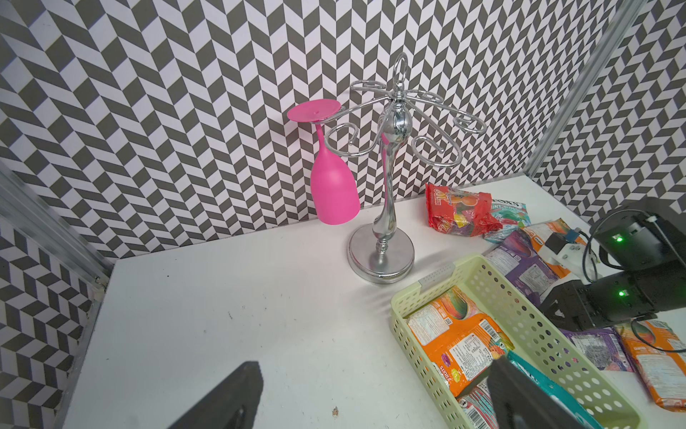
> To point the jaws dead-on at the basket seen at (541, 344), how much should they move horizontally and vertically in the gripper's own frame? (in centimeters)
right: 28.1, down: 23.6
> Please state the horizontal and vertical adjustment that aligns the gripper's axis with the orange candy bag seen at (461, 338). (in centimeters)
right: 16.9, down: 26.0
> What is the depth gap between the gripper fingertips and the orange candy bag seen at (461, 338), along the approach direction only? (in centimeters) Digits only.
23.4
